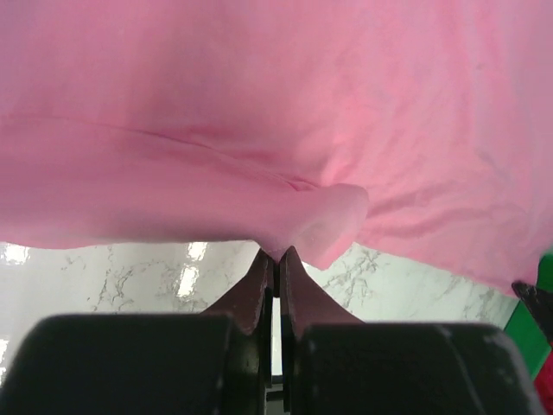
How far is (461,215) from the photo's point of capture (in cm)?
37.2

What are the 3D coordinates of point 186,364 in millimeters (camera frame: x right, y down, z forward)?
(-9, 14, 31)

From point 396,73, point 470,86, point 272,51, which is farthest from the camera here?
point 470,86

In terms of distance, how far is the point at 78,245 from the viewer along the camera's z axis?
0.210m

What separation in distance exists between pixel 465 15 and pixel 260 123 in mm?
205

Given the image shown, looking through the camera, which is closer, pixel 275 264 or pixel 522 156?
pixel 275 264

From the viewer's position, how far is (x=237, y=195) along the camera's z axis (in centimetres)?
22.3

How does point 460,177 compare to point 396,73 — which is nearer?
point 396,73

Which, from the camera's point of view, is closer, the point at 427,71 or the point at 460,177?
the point at 427,71

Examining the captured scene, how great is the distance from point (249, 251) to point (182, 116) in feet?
0.372

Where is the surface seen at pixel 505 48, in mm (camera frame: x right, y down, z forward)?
(212, -152, 317)

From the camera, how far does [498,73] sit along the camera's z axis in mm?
324

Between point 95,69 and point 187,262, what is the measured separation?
137mm

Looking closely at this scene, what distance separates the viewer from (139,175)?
0.206 meters

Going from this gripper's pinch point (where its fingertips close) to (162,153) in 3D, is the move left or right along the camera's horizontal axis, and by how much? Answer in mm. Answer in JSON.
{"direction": "left", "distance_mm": 73}

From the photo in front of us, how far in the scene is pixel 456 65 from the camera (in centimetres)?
29.8

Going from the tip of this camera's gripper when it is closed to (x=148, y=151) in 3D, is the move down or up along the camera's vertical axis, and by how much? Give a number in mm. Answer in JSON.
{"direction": "up", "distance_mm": 54}

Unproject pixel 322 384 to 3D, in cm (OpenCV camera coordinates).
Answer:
(0.4, 1.6, 3.1)

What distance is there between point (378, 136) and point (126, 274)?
0.223 meters

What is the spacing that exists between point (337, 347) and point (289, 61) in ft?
0.759

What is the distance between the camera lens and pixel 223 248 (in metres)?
0.258

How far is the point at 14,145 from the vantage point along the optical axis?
0.590 feet

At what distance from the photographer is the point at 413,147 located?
0.308 metres

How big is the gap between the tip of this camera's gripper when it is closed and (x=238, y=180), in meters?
0.096

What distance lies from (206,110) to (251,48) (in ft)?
0.161

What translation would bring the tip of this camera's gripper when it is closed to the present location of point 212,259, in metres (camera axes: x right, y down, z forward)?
(-0.050, 0.020, 0.108)

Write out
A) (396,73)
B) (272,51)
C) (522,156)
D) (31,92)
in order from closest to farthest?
(31,92)
(272,51)
(396,73)
(522,156)
